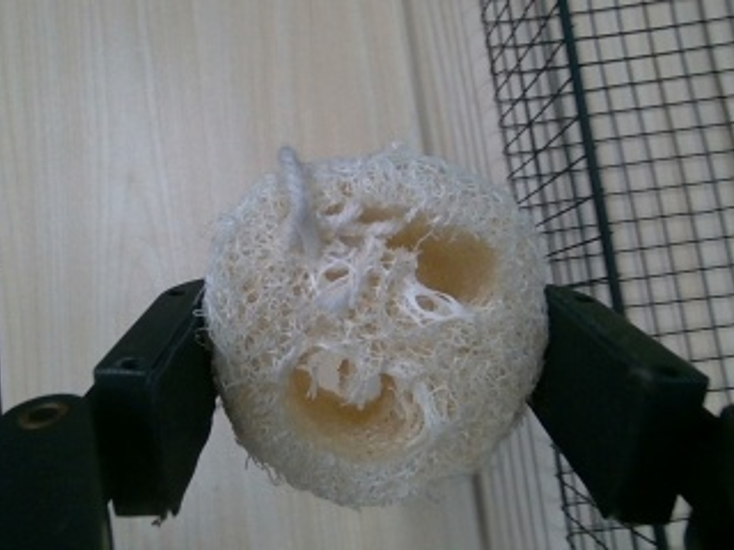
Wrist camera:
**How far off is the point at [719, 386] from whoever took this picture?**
About 23.4 cm.

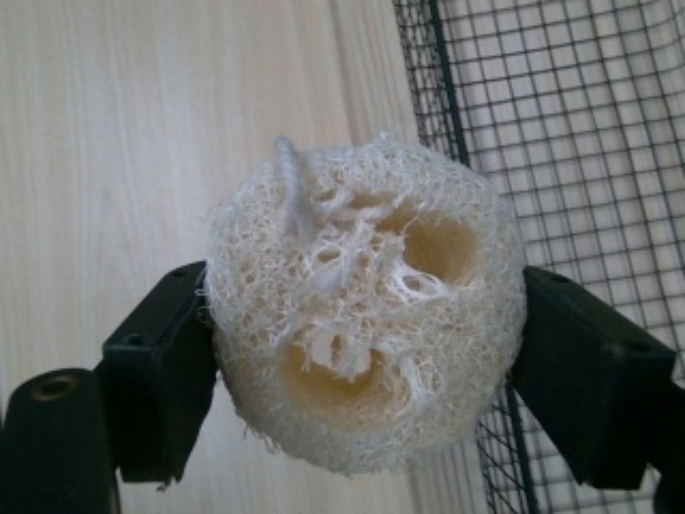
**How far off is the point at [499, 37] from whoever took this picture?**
About 26.1 cm.

